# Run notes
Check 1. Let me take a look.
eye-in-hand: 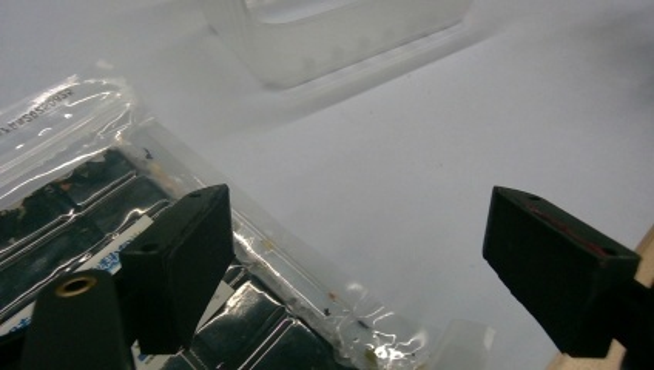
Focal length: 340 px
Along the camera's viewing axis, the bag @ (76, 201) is 16.3 centimetres out.
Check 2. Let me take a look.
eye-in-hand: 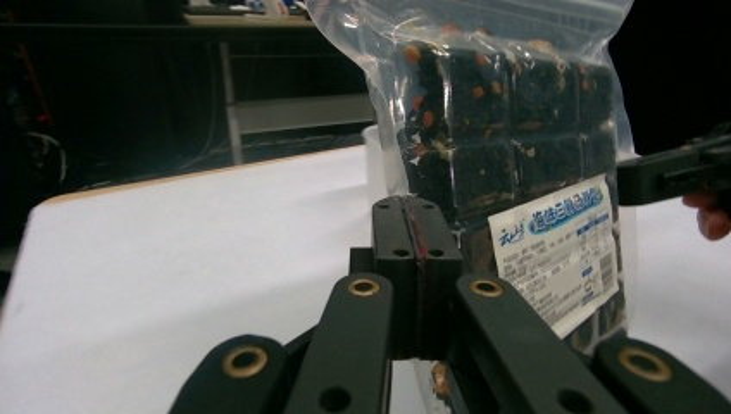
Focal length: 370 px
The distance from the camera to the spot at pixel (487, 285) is 7.4 centimetres.
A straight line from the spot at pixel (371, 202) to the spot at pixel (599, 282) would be 26.4 centimetres long.
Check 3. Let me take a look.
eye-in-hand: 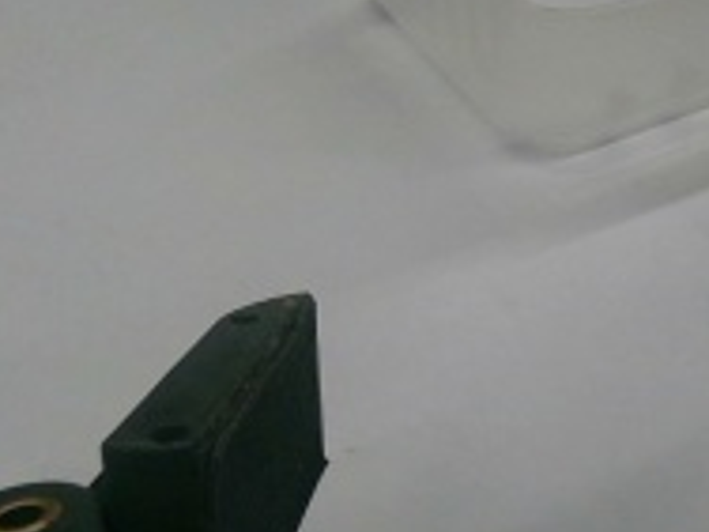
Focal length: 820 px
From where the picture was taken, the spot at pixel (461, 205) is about 22.9 centimetres away.
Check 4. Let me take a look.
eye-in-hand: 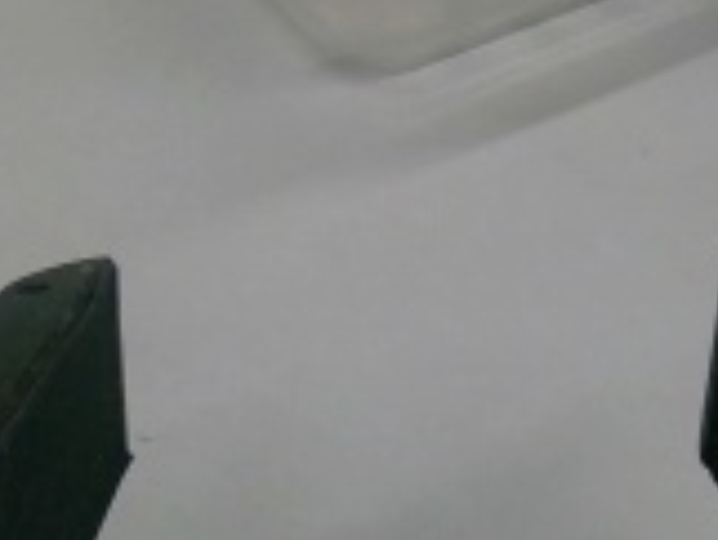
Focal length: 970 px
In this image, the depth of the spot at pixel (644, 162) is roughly 22.3 centimetres.
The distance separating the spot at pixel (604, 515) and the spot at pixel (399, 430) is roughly 3.7 centimetres.
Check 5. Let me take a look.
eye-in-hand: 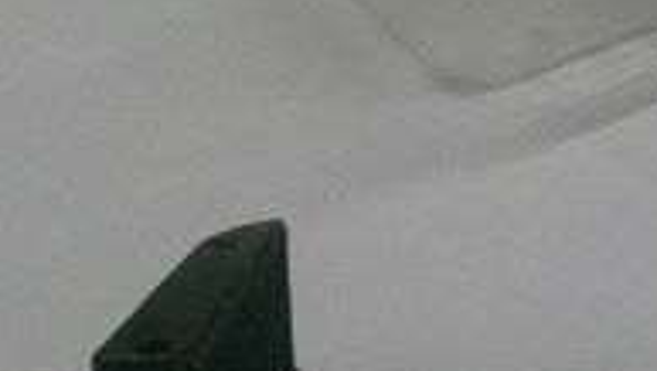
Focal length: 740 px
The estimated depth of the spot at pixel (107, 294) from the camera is 19.4 centimetres.
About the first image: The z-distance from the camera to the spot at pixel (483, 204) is 18.4 centimetres.
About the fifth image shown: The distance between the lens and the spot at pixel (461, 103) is 23.5 centimetres.
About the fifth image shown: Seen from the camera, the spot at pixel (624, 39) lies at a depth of 25.0 centimetres.
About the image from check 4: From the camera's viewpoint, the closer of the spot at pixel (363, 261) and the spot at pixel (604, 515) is the spot at pixel (604, 515).
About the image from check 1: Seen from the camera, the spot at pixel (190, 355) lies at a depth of 13.2 centimetres.
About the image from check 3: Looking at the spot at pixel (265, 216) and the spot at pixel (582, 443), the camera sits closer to the spot at pixel (582, 443).
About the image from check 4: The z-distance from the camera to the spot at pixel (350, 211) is 20.8 centimetres.
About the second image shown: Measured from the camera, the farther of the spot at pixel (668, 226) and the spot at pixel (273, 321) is the spot at pixel (668, 226).
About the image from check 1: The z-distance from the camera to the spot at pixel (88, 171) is 17.6 centimetres.
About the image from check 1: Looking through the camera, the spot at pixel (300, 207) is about 17.9 centimetres away.
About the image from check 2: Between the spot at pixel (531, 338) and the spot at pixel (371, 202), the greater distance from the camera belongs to the spot at pixel (371, 202).
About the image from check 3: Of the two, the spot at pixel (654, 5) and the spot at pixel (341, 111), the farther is the spot at pixel (341, 111).
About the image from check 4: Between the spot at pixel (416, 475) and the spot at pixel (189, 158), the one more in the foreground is the spot at pixel (416, 475).
